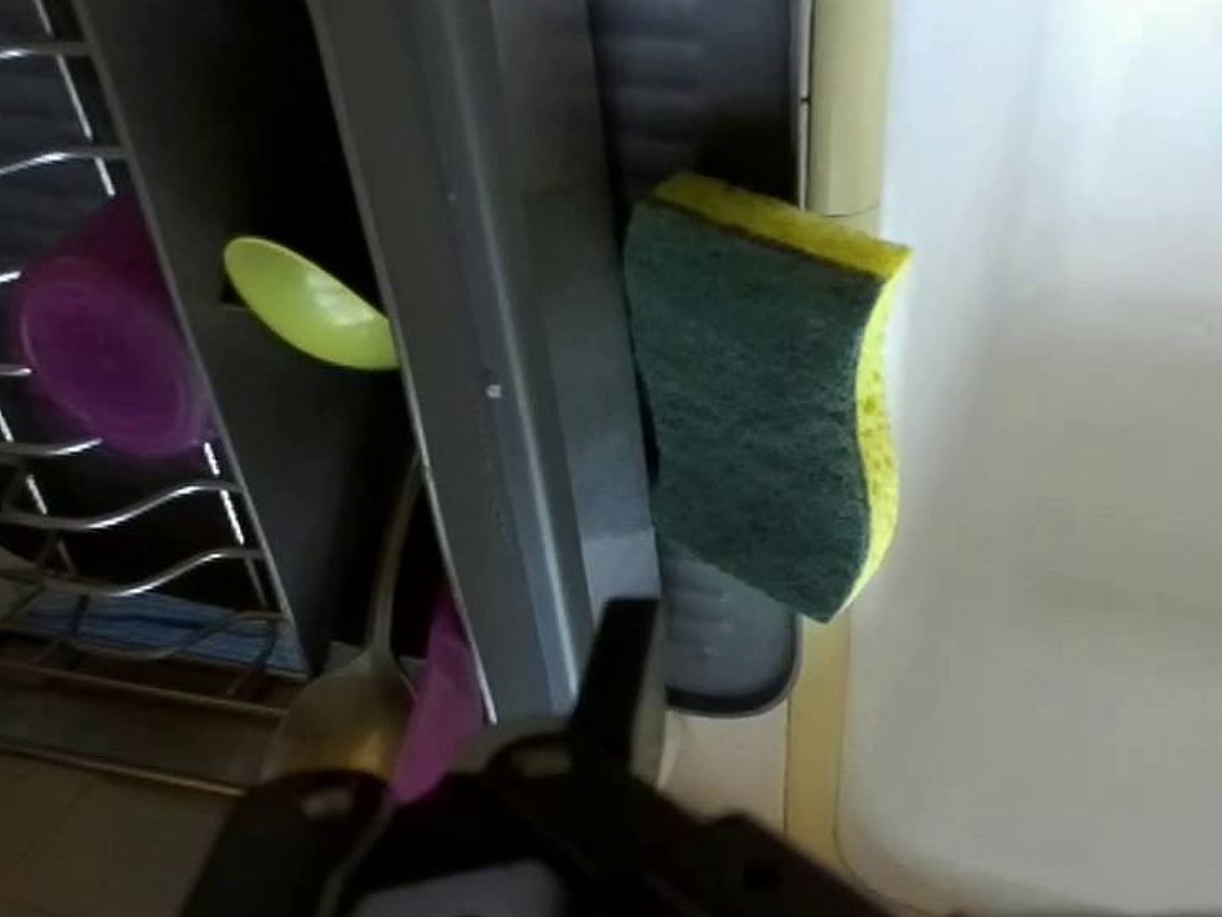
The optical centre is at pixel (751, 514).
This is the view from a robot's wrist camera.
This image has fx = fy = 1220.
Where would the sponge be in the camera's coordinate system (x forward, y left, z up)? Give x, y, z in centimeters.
(31.9, -0.2, 3.1)
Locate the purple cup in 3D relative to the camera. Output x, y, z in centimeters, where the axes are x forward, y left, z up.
(28.6, 15.2, 4.2)
